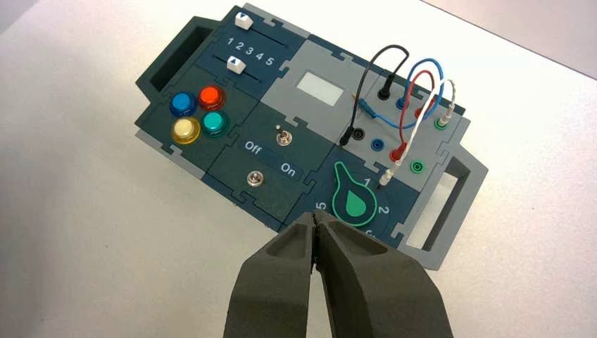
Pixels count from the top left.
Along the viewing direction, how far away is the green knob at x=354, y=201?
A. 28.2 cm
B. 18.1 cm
A
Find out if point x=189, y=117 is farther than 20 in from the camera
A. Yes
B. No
B
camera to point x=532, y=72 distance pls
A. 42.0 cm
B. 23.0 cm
A
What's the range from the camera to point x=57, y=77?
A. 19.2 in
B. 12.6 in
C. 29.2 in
A
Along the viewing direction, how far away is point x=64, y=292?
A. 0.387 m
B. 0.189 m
A
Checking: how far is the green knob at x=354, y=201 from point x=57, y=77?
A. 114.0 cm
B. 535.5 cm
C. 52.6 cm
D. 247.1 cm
C
